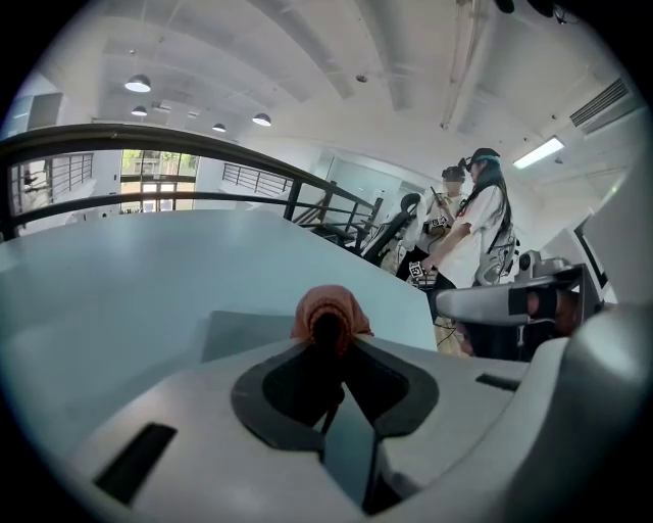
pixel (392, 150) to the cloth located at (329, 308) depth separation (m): 3.15
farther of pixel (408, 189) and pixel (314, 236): pixel (408, 189)
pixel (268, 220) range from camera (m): 0.62
